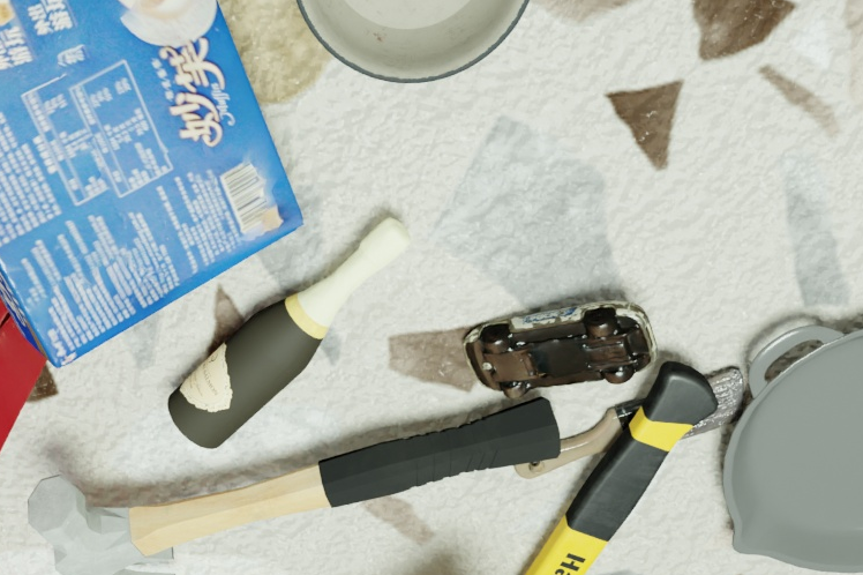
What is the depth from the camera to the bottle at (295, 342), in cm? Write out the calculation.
Opposite edges: (179, 431), (405, 227)
True size across the line of sight ≈ 18.2 cm
Size in the image = sqrt((405 - 179)^2 + (431 - 227)^2) = 304 px
Focal length ≈ 1060 px
Distance from the camera = focal length * true size / size in the image = 1060 * 18.2 / 304 = 63.5 cm
